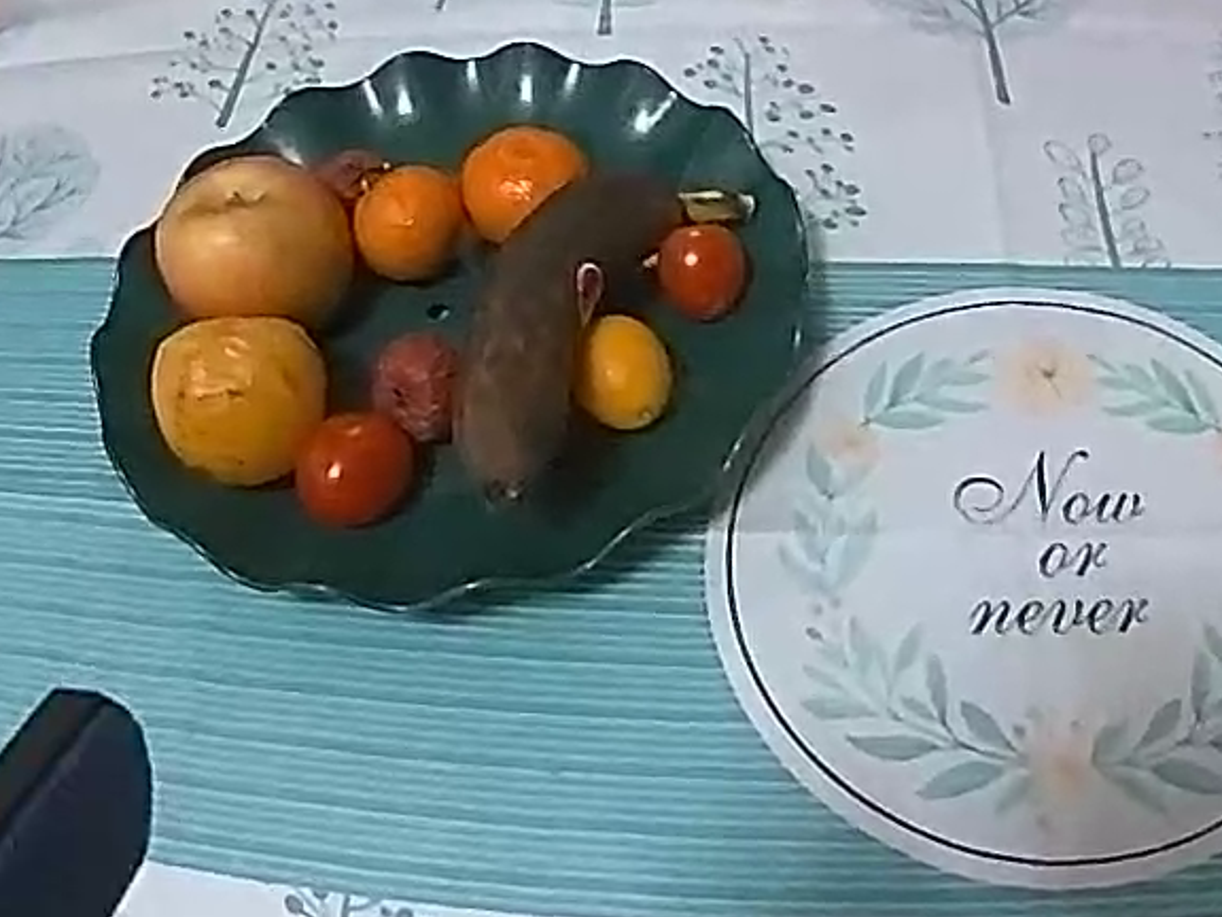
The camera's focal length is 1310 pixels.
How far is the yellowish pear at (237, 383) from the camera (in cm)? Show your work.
Actual size ≈ 5.0 cm
Edges: (237, 319), (237, 487)
Size in pixels = 487 − 319 = 168 px
Distance from the camera = focal length × actual size / size in pixels = 1310 × 5.0 / 168 = 39.0 cm
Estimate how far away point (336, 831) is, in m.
0.33
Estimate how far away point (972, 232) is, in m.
0.46
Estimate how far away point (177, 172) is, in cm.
51.0
